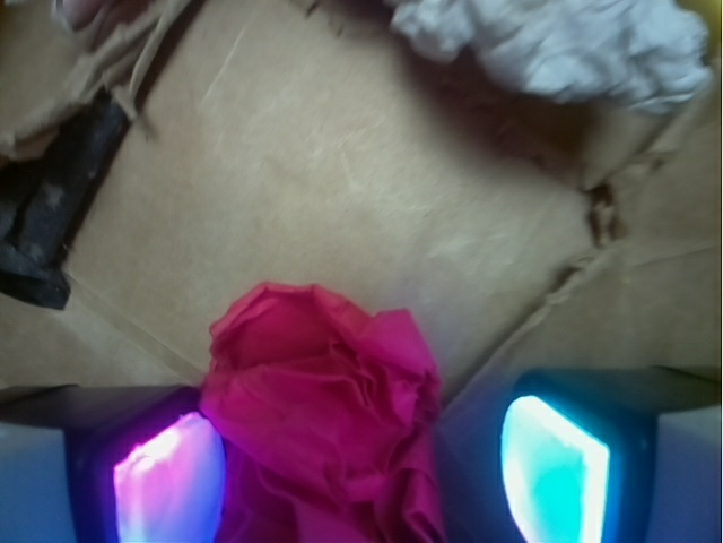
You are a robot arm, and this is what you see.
<question>Is the spot at (621, 328) out past 5 in from the camera? Yes or no?</question>
<answer>No.</answer>
<question>Which sits further from the lens, the spot at (398, 23) or the spot at (72, 34)? Tell me briefly.</question>
<answer>Looks like the spot at (72, 34).</answer>
<question>what depth is the spot at (543, 269) at
Report lengths in inches. Tell me briefly.</question>
<answer>I'd say 3.2 in.</answer>
<question>From this vantage point, how far off is the spot at (637, 312), in inches? Tell me briefly.</question>
<answer>I'd say 3.1 in.</answer>
<question>Give me the range from the camera to the spot at (113, 75). Report lengths in inches. Tell me briefly.</question>
<answer>3.1 in or so.</answer>
<question>Please tell me the depth of the spot at (501, 106) as seen from the camera. Report lengths in inches. Tell me briefly.</question>
<answer>Its depth is about 3.1 in.</answer>
<question>What's the straight distance from the spot at (543, 269) over to the spot at (621, 328), in inches? Tell me briefly.</question>
<answer>Roughly 0.9 in.</answer>
